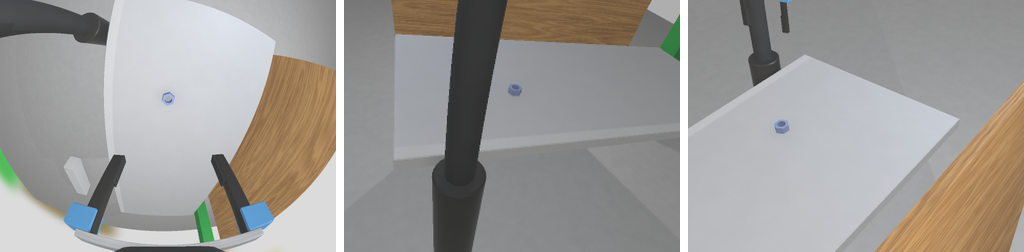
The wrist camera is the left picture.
what's the side-to-side gap from the fingers to the nut
Use centimeters. Leave out the unit. Use signs: + is right.
Answer:
0.8
Still short of the nut after the jaws advance 40 cm straight ahead? Answer yes or no.
Answer:
No.
